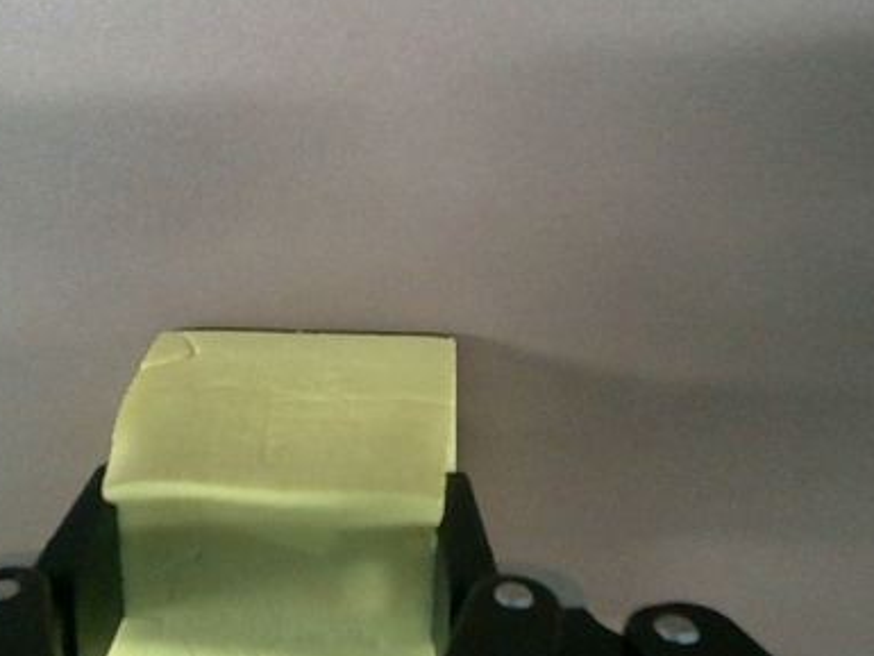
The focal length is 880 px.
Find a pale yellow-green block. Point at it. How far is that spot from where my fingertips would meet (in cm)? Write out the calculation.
Where the fingertips would meet: pixel (281, 541), depth ≈ 16.4 cm
Pale yellow-green block: pixel (280, 461), depth ≈ 14.7 cm
Forward = object depth - fingertip depth = 14.7 - 16.4 = -1.7 cm
Right of the fingertips ≈ 0.1 cm
Down from the fingertips ≈ -2.0 cm
Distance = √(forward² + right² + down²) = √((-1.7)² + 0.1² + (-2.0)²) = 2.6 cm
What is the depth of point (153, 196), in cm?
18.8
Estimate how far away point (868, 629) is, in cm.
19.7
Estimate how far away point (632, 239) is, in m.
0.180
